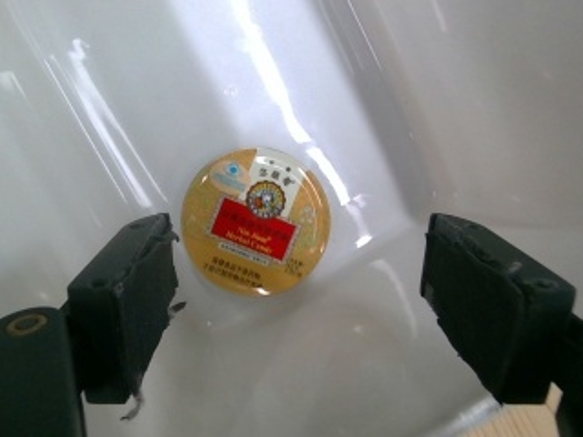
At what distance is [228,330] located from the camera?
0.211 m

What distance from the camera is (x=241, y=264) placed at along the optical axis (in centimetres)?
19.2

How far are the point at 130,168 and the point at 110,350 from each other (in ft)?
0.478

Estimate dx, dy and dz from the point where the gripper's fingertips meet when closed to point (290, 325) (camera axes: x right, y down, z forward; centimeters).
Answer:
(-0.3, 5.0, 9.7)

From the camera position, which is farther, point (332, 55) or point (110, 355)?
point (332, 55)

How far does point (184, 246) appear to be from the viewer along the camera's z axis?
7.92 inches

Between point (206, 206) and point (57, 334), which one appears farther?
point (206, 206)

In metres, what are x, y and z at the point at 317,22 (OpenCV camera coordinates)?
(0.013, -0.100, 0.202)

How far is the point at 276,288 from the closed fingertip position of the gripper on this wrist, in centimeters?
8.8

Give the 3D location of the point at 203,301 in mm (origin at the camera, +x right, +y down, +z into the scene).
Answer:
(-47, 44, 207)

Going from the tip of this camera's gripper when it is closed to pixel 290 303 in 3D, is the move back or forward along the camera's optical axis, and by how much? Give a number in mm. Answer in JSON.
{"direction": "forward", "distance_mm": 101}

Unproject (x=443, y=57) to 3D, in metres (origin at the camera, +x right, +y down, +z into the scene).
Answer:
(0.075, -0.080, 0.201)

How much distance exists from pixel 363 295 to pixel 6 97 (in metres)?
0.204

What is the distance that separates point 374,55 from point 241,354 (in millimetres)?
170

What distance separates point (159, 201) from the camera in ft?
0.651

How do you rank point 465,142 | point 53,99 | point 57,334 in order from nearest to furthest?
point 57,334 → point 53,99 → point 465,142

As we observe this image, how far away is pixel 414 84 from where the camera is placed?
0.210m

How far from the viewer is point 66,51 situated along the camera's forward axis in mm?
185

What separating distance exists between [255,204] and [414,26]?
120 mm

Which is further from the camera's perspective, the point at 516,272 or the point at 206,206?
the point at 206,206

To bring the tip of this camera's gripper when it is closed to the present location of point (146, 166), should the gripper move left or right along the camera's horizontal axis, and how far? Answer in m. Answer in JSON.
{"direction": "left", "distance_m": 0.075}

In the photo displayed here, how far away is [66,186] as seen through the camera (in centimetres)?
19.0

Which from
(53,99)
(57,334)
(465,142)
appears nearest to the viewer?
(57,334)

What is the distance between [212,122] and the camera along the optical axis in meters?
0.199

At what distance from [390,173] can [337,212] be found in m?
0.035

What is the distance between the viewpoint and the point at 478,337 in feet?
0.262

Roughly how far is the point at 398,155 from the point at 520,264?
0.488 feet
